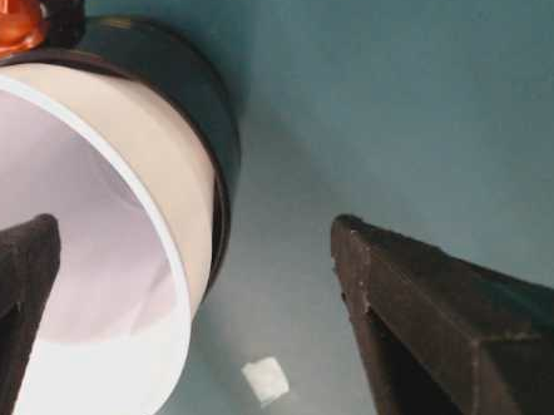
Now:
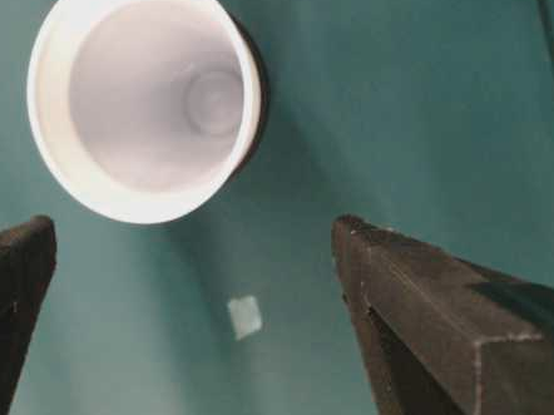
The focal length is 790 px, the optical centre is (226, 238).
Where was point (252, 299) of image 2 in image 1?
[272, 360]
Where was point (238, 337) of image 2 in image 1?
[263, 406]
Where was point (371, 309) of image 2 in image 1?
on the gripper
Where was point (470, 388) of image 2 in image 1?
on the gripper
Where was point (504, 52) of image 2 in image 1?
out of view
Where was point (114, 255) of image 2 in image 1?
hidden
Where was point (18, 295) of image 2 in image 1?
on the gripper
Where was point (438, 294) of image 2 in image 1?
on the gripper
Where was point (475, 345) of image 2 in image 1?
on the gripper
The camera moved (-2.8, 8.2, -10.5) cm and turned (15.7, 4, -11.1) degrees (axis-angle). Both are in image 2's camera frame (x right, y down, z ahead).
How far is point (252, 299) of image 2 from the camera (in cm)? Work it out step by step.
Match in image 1: (272, 360)
Lens distortion: small
Corrected for the turn = (272, 360) rotated by (-15.7, -4, 11.1) degrees = (170, 598)
Disparity in y = 598 − 299 = 299 px
Pixels from centre = 598 − 238 = 360 px
Depth = (focal length × move down − pixels from centre × move ahead) / disparity = (790 × 8.2 − 360 × (-10.5)) / 299 = (6478 − (-3780)) / 299 = 10258 / 299 = 34.3 cm
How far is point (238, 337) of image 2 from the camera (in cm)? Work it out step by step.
Match in image 1: (263, 406)
Lens distortion: small
Corrected for the turn = (263, 406) rotated by (-15.7, -4, 11.1) degrees = (150, 651)
Disparity in y = 651 − 337 = 314 px
Pixels from centre = 651 − 238 = 413 px
Depth = (focal length × move down − pixels from centre × move ahead) / disparity = (790 × 8.2 − 413 × (-10.5)) / 314 = (6478 − (-4336.5)) / 314 = 10814.5 / 314 = 34.4 cm
